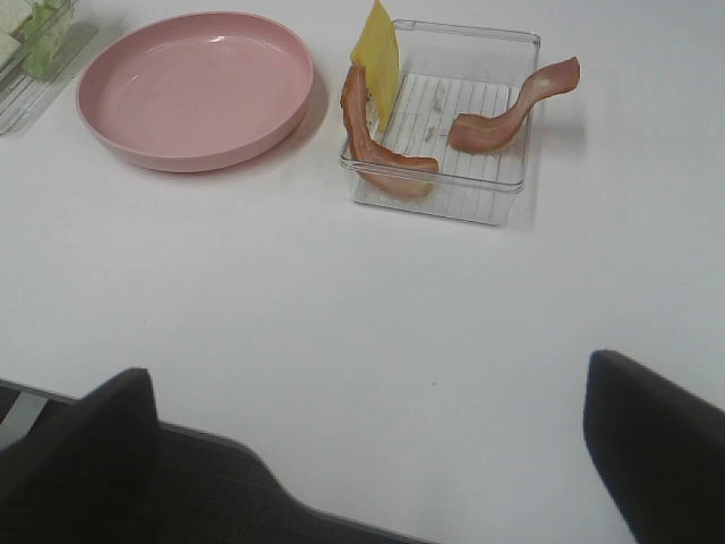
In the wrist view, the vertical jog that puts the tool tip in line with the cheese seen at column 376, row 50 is 60 mm up.
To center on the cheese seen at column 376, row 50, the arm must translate right.
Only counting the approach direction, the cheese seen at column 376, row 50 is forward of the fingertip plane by 377 mm.
